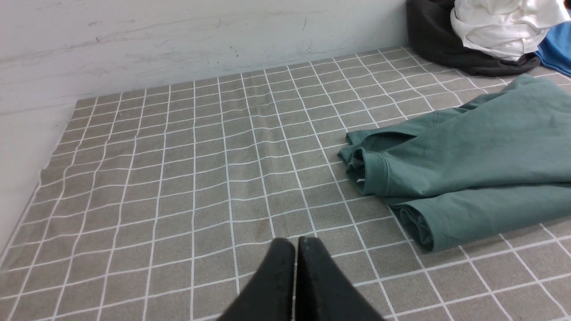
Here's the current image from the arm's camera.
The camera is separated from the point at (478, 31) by 68 cm.
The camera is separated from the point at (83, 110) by 77 cm.
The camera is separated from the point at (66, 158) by 65 cm.
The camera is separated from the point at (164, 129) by 68 cm.
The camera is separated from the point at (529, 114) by 53 cm.
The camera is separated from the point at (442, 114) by 55 cm.
